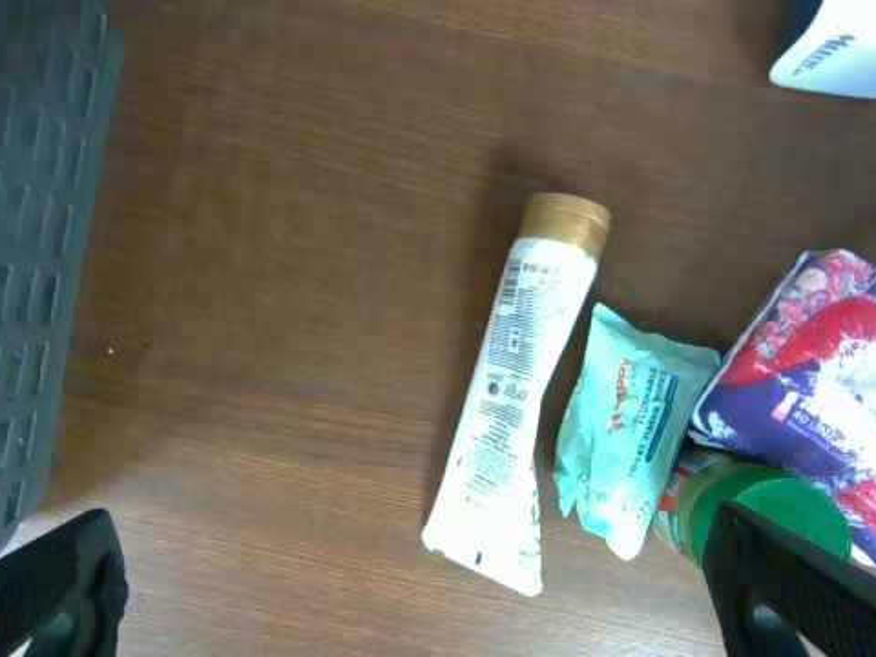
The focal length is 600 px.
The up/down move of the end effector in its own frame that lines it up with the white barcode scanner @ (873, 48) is 7 centimeters up.
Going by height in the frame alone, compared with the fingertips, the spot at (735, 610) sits lower.
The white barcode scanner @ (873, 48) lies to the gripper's right.
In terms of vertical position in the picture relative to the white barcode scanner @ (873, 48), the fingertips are further down.
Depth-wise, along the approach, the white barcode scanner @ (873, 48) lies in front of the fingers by 29 centimeters.
